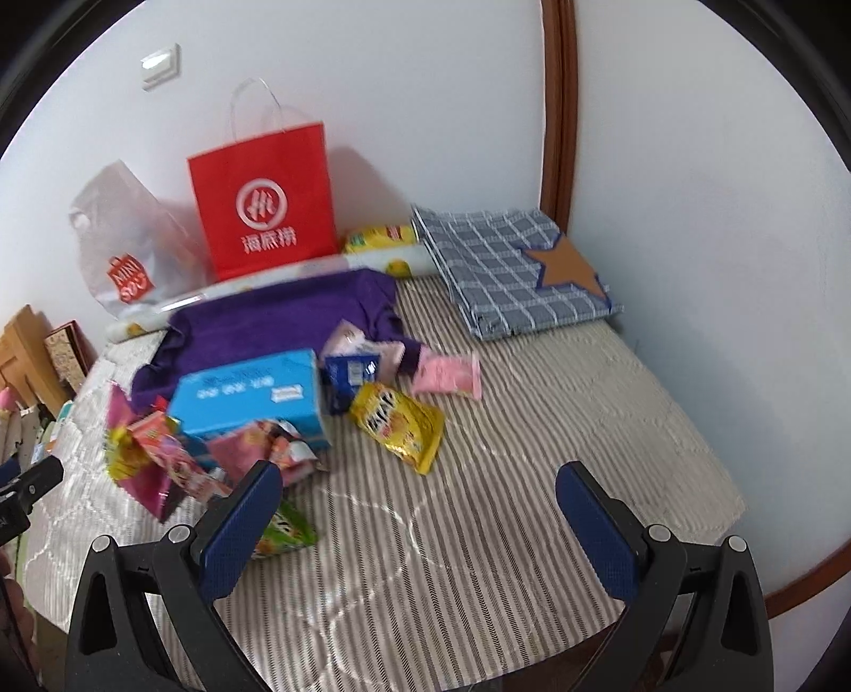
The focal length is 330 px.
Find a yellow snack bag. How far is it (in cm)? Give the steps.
Location: (409, 426)
Edges: (352, 403), (438, 446)
Size in the image = √((438 − 352)² + (446 − 403)²) = 96 px
Physical size ≈ 8.5 cm
Depth = focal length × physical size / size in the image = 330 × 8.5 / 96 = 29.2 cm
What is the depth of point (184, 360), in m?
0.381
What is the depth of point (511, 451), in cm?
28.4
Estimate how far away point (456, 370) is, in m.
0.334
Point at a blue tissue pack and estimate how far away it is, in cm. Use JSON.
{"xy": [214, 402], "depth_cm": 25.0}
